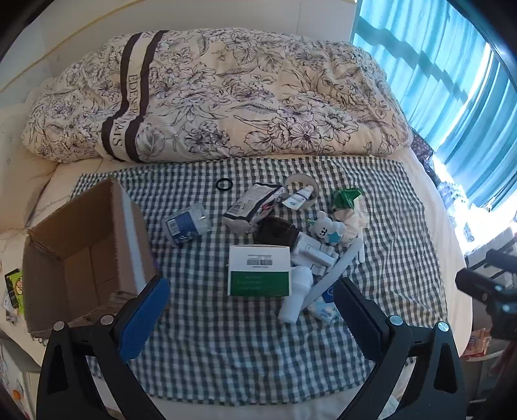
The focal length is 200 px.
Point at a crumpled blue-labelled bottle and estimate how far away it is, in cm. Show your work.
Position in the image: (187, 223)
Edges: (165, 234), (206, 215)
Apparent size = √((206 − 165)² + (234 − 215)²) = 45 px
True size ≈ 8.1 cm
Depth = focal length × true size / apparent size = 200 × 8.1 / 45 = 36.0 cm
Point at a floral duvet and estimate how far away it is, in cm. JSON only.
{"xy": [226, 94], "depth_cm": 48.9}
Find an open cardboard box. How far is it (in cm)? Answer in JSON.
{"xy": [87, 255], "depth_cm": 33.4}
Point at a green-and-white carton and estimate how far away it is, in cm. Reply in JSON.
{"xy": [258, 270], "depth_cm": 26.9}
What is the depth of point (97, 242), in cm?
35.0
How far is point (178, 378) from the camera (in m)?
0.24
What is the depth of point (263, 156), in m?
0.49
